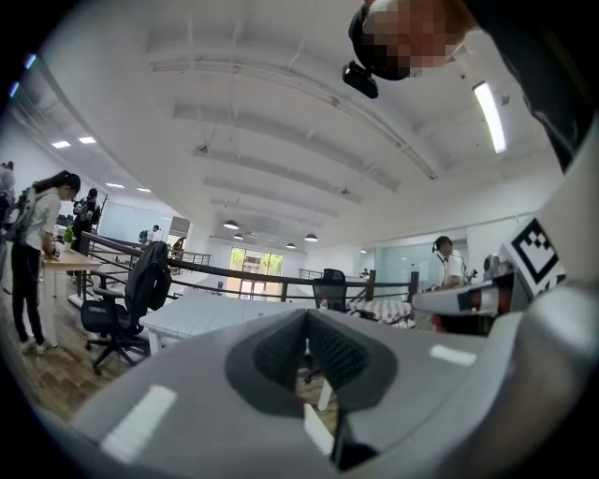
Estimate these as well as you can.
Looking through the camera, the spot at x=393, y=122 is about 154.8 centimeters away.
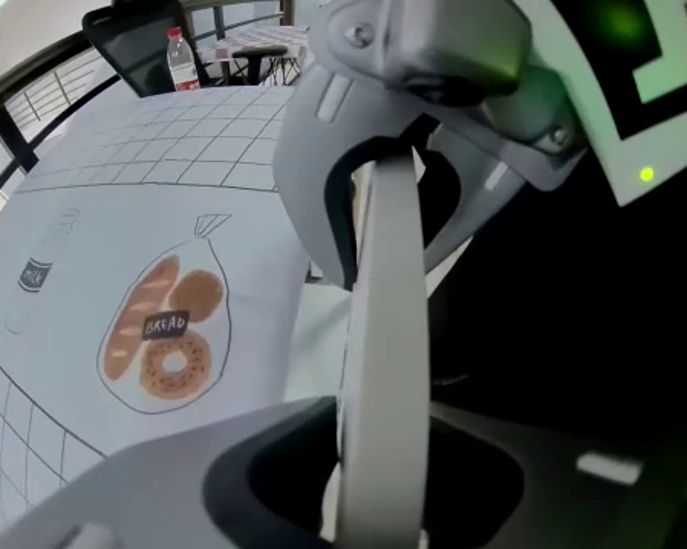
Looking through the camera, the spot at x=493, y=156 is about 7.2 centimeters away.
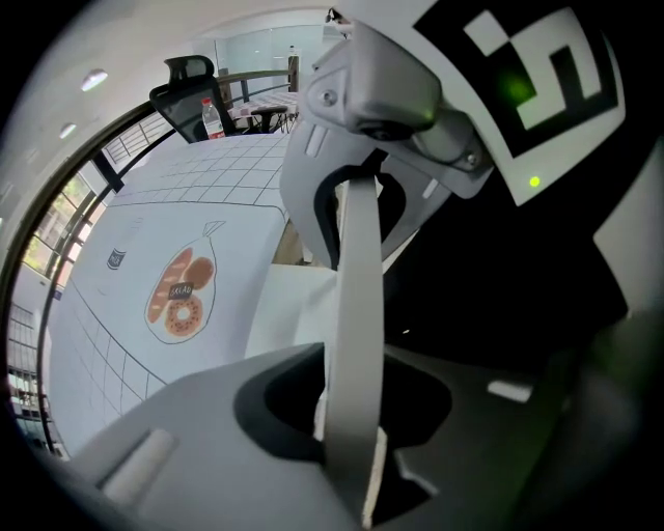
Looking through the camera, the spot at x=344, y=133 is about 5.7 centimeters away.
